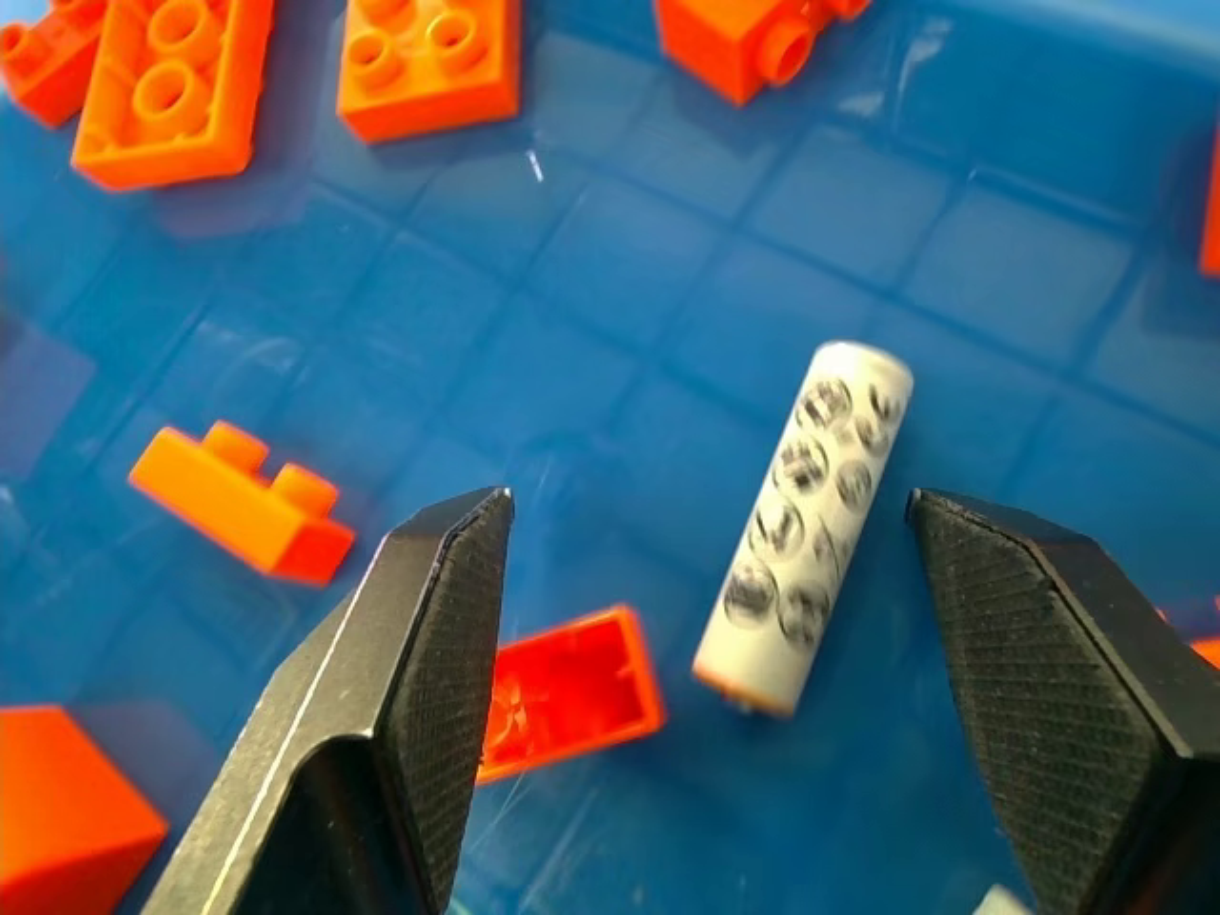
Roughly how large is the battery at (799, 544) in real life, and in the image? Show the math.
Real span ≈ 5.0 cm
Endpoints: (737, 703), (876, 348)
Span in pixels = sqrt((876 - 737)^2 + (703 - 348)^2) = 381 px
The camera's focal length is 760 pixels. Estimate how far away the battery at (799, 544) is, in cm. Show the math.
Depth = focal length * real span / span in pixels = 760 * 5.0 / 381 = 10.0 cm
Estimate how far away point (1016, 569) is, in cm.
7.5
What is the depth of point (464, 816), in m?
0.075
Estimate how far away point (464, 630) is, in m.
0.077
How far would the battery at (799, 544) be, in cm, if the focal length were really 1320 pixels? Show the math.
Depth = focal length * real span / span in pixels = 1320 * 5.0 / 381 = 17.3 cm
